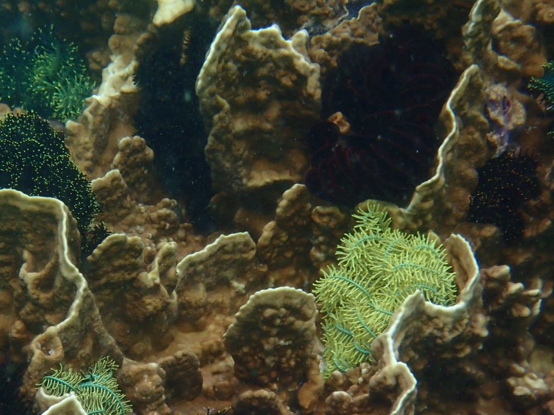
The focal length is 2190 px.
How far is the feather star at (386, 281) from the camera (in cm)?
230.0
